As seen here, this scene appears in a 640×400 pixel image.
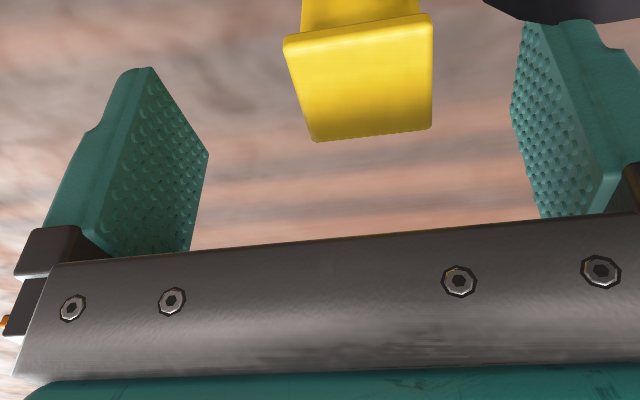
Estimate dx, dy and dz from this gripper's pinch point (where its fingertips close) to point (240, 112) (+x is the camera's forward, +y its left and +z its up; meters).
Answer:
(0.061, 0.038, 0.005)

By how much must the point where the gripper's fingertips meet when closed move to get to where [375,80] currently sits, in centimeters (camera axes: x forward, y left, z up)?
(-3.7, -0.6, -0.7)

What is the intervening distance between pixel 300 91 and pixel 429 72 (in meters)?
0.026

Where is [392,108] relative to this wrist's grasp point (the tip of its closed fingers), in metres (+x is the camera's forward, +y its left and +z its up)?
(-0.031, -0.010, -0.012)

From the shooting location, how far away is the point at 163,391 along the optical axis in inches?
2.49

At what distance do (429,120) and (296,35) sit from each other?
34mm

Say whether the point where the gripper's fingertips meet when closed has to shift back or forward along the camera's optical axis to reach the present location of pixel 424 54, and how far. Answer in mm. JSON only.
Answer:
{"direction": "back", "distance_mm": 43}

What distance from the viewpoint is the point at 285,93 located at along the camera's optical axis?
7.06 inches

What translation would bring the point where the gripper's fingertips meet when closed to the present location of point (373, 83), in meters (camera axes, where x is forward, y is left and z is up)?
(-0.037, -0.005, -0.008)

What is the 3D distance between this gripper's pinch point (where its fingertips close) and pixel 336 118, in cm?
3.1

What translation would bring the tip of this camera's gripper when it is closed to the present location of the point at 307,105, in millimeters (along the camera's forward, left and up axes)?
(-31, 8, -11)

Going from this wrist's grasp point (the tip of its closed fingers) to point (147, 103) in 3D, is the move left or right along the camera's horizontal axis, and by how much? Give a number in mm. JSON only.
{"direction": "left", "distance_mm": 50}

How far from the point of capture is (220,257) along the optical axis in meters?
0.073

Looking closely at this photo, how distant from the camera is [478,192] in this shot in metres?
0.233

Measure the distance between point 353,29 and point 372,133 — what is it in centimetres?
2.6

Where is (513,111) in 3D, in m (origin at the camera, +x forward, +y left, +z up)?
(0.127, -0.054, 0.025)

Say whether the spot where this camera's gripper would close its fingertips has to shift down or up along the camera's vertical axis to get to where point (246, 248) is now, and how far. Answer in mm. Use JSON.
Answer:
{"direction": "down", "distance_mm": 39}

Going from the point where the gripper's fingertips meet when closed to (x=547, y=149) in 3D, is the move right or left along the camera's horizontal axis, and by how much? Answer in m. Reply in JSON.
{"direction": "right", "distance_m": 0.045}

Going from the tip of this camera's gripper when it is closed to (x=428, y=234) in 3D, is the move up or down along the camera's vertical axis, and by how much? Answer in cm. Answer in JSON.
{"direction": "down", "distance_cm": 3.6}

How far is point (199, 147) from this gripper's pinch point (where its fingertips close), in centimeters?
4.8
